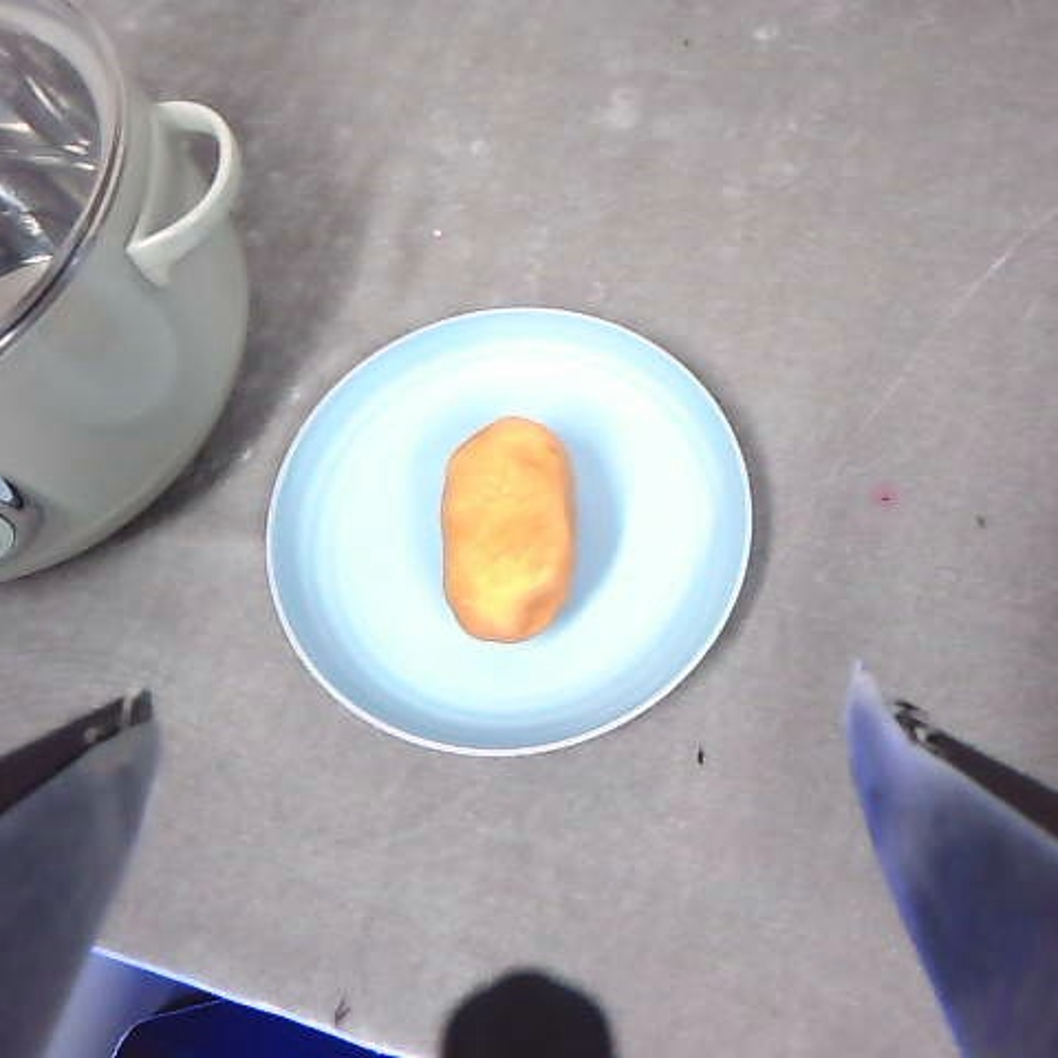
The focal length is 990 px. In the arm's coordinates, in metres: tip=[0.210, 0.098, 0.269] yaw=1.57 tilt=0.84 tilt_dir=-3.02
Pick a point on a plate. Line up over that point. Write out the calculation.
Plate: at (657, 461)
Spot straight below the gripper: (592, 915)
Error right in the picture ≈ 0.033 m
Error up in the picture ≈ 0.179 m
Picture right, in the arm's axes = (cos(yaw), sin(yaw)) = (cos(1.57), sin(1.57)) = (0.001, 1.000)
Picture up, in the arm's axes = (-sin(yaw), cos(yaw)) = (-1.000, 0.001)
Move = error right · picture right + error up · picture up = 0.033 · (0.001, 1.000) + 0.179 · (-1.000, 0.001) = (-0.179, 0.033) m
Goal = tip + move = (0.210, 0.098) + (-0.179, 0.033) = (0.031, 0.131) m
Distance to move = √((-0.179)² + 0.033²) = 0.182 m
Lined up already (within 0.02 m)? 0.182 ≥ 0.02, so no
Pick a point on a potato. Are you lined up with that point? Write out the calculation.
Potato: at (505, 512)
Spot straight below the gripper: (592, 915)
Error right in the picture ≈ -0.026 m
Error up in the picture ≈ 0.133 m
Picture right, in the arm's axes = (cos(yaw), sin(yaw)) = (cos(1.57), sin(1.57)) = (0.001, 1.000)
Picture up, in the arm's axes = (-sin(yaw), cos(yaw)) = (-1.000, 0.001)
Move = error right · picture right + error up · picture up = -0.026 · (0.001, 1.000) + 0.133 · (-1.000, 0.001) = (-0.133, -0.026) m
Goal = tip + move = (0.210, 0.098) + (-0.133, -0.026) = (0.077, 0.072) m
Distance to move = √((-0.133)² + (-0.026)²) = 0.136 m
Lined up (within 0.02 m)? 0.136 ≥ 0.02, so no
